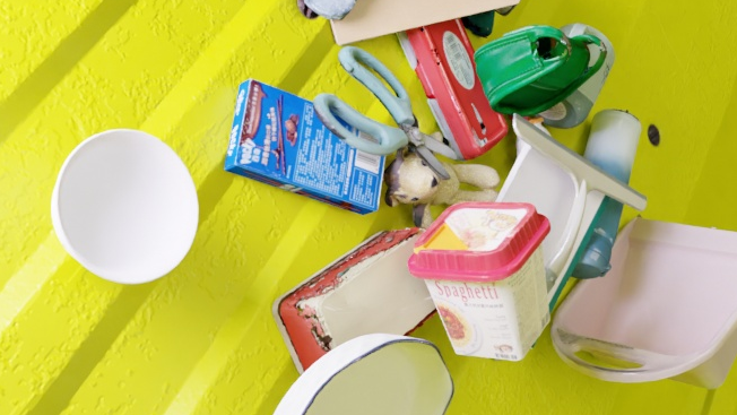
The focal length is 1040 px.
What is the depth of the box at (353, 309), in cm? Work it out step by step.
Edges: (281, 333), (422, 281)
Physical span ~ 14.1 cm
Apparent span = sqrt((422 - 281)**2 + (333 - 281)**2) = 150 px
Distance from the camera = focal length * physical span / apparent span = 1040 * 14.1 / 150 = 97.8 cm
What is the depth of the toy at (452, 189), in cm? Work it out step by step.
Edges: (385, 177), (493, 200)
Physical span ~ 11.5 cm
Apparent span = sqrt((493 - 385)**2 + (200 - 177)**2) = 110 px
Distance from the camera = focal length * physical span / apparent span = 1040 * 11.5 / 110 = 108.7 cm
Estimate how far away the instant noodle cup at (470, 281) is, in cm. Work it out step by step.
Edges: (480, 201), (481, 358)
Physical span ~ 14.8 cm
Apparent span = sqrt((481 - 480)**2 + (358 - 201)**2) = 157 px
Distance from the camera = focal length * physical span / apparent span = 1040 * 14.8 / 157 = 98.0 cm
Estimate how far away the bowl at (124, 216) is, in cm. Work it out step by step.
Edges: (124, 128), (124, 284)
Physical span ~ 12.1 cm
Apparent span = 284 - 128 = 156 px
Distance from the camera = focal length * physical span / apparent span = 1040 * 12.1 / 156 = 80.7 cm
